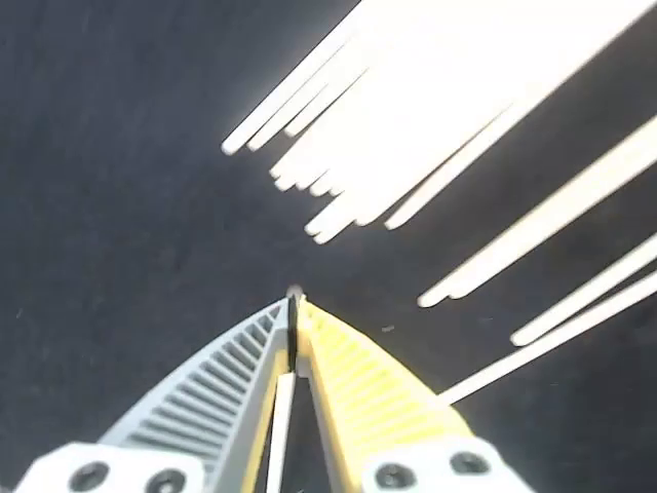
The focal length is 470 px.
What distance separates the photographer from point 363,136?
17.8 centimetres

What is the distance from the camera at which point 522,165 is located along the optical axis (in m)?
0.183

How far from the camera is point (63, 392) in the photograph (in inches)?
8.98

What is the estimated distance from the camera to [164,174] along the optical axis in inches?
7.28

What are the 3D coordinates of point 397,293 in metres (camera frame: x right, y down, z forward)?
(0.035, 0.023, 0.205)

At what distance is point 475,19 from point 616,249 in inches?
4.38

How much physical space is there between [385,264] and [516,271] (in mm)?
56

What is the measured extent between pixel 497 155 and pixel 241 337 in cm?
12.4

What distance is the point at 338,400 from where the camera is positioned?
9.5cm

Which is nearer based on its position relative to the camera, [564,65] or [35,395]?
[564,65]

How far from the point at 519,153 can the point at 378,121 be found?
2.22 inches

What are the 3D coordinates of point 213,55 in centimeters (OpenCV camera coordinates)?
(-3.8, -6.7, 16.9)

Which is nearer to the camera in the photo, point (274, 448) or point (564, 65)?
point (564, 65)

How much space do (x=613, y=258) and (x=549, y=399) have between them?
0.076m

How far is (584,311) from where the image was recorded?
0.207 meters

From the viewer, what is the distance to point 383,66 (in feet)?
0.556

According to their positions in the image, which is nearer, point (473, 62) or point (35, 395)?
point (473, 62)

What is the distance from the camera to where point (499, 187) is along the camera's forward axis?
0.186m

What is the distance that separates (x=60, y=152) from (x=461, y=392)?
205mm

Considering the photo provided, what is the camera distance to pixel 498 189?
18.6 centimetres

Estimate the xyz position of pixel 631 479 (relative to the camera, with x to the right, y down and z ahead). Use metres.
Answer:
(0.167, 0.127, 0.246)
